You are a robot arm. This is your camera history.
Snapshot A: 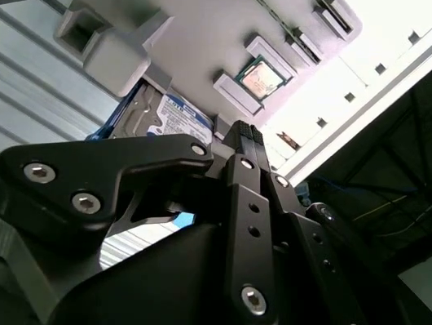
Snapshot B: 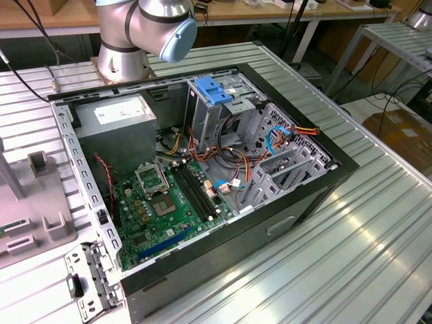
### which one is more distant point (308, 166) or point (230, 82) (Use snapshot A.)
point (308, 166)

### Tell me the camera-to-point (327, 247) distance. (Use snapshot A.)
9.3 cm

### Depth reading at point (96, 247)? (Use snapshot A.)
7.4 cm

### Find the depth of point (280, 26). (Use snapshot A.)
30.4 cm

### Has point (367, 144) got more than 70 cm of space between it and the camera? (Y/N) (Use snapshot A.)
Y

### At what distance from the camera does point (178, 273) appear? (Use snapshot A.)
7.1 cm

